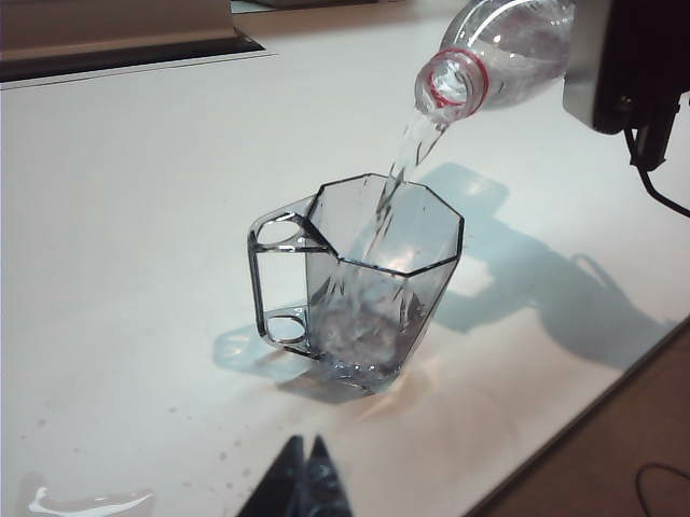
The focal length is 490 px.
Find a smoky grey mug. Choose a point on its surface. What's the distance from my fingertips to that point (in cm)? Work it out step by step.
Where the fingertips would meet: at (306, 455), depth ≈ 9.5 cm
Smoky grey mug: at (371, 279), depth ≈ 22.0 cm
Forward = object depth - fingertip depth = 22.0 - 9.5 = 12.5 cm
Right of the fingertips ≈ 1.7 cm
Down from the fingertips ≈ -2.9 cm
Distance = sqrt(forward^2 + right^2 + down^2) = sqrt(12.5^2 + 1.7^2 + (-2.9)^2) = 12.9 cm
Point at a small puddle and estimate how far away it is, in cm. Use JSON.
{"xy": [77, 500], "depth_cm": 22.4}
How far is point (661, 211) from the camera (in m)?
0.485
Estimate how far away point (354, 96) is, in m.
0.586
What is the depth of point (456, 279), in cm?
37.0
